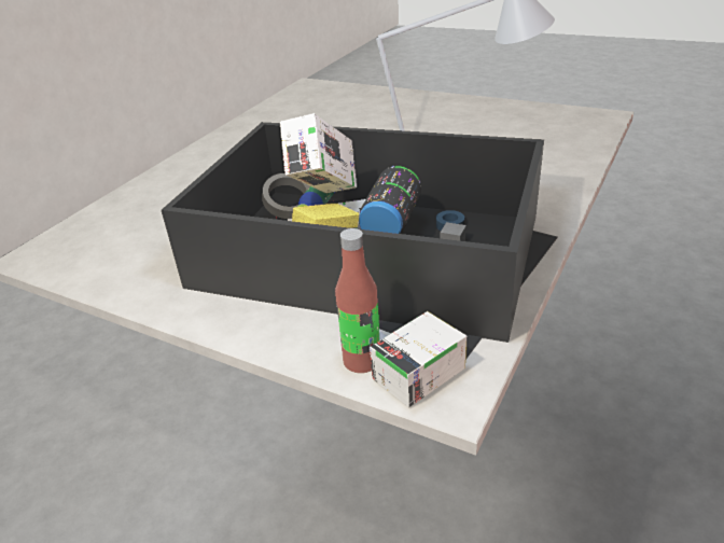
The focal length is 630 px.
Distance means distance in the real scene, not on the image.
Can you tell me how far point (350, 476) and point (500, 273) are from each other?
101.6 centimetres

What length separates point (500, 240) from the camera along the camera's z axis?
1236mm

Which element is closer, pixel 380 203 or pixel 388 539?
pixel 380 203

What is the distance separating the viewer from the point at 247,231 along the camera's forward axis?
104.2 centimetres

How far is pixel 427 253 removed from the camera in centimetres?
95.3

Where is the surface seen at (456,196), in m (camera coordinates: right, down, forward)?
(0.197, -0.156, 1.323)

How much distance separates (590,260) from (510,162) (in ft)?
4.667

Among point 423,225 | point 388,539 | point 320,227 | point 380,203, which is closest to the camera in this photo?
point 320,227

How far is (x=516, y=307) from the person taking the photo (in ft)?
3.511

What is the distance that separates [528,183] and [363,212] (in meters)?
0.284

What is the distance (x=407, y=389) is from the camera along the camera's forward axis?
2.876 ft

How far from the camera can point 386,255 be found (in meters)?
0.980

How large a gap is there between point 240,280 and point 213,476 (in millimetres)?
886

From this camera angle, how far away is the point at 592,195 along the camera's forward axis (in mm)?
1364

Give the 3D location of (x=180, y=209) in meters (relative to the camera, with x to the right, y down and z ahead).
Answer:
(-0.313, -0.107, 1.075)

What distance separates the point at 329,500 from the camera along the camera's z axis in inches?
66.30

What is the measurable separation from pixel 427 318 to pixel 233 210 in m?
0.533

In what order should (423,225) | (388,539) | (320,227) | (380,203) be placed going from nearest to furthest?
(320,227), (380,203), (423,225), (388,539)

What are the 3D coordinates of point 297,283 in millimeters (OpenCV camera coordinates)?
(-110, 21, 1073)

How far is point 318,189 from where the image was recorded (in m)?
1.159

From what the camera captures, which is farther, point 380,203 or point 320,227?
point 380,203

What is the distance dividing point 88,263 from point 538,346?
1.457m
